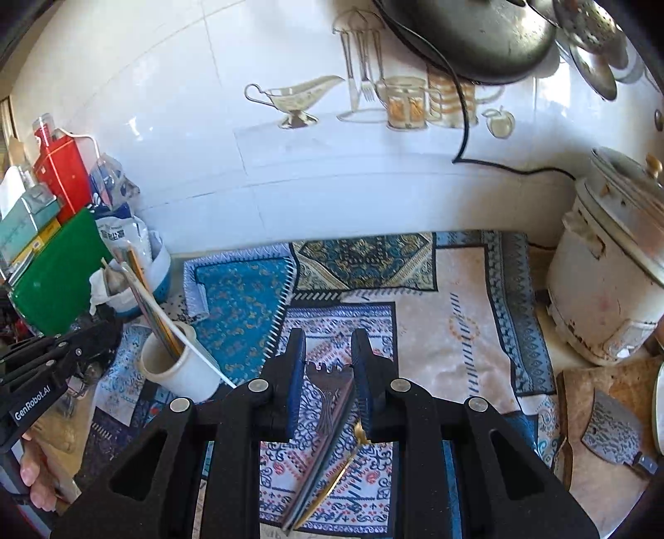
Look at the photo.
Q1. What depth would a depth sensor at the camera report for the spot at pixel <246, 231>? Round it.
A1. 45 cm

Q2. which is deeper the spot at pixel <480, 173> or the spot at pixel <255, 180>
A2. the spot at pixel <255, 180>

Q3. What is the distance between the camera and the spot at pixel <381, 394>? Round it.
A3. 8 cm

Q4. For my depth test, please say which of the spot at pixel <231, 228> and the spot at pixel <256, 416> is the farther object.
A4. the spot at pixel <231, 228>

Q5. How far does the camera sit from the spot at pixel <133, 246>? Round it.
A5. 36 cm

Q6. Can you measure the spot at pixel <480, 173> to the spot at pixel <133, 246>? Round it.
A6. 58 cm

